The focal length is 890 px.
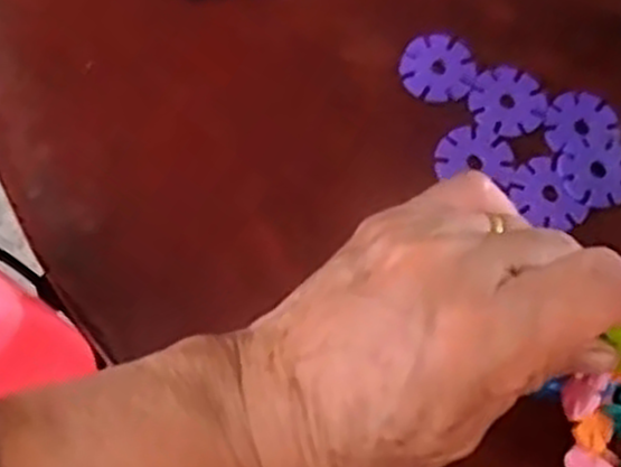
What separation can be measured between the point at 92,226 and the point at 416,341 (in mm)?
159

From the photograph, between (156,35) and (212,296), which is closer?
(212,296)

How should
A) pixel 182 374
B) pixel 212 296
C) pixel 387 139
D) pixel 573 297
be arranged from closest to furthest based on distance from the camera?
1. pixel 573 297
2. pixel 182 374
3. pixel 212 296
4. pixel 387 139

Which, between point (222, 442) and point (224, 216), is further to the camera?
point (224, 216)

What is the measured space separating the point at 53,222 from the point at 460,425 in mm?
181

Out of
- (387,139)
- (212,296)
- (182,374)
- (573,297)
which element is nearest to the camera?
(573,297)

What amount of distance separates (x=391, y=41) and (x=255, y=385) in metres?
0.18

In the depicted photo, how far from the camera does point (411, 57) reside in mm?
380

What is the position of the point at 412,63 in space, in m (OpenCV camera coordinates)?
(0.043, -0.072, 0.379)

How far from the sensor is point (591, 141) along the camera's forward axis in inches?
14.68

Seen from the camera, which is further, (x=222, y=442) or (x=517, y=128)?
(x=517, y=128)

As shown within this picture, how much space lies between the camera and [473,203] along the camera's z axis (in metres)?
0.28

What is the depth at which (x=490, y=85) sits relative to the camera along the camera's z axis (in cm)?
37.8

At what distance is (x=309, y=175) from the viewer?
356 millimetres

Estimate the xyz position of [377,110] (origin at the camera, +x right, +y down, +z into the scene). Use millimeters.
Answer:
(28, -51, 370)

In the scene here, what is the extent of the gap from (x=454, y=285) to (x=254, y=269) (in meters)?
0.12

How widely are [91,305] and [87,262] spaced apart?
0.67 inches

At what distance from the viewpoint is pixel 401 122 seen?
0.37 m

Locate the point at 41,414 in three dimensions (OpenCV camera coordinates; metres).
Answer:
(-0.075, 0.051, 0.248)

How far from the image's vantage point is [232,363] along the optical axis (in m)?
0.27

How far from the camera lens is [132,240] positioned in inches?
13.38

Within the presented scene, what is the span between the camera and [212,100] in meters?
0.36

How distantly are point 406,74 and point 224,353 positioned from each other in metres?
0.16
